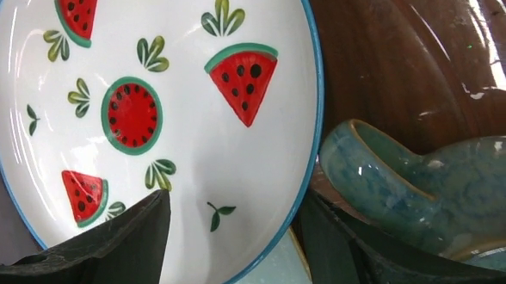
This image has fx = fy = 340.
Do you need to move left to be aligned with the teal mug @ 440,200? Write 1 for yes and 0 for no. 0
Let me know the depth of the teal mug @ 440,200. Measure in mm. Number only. 106
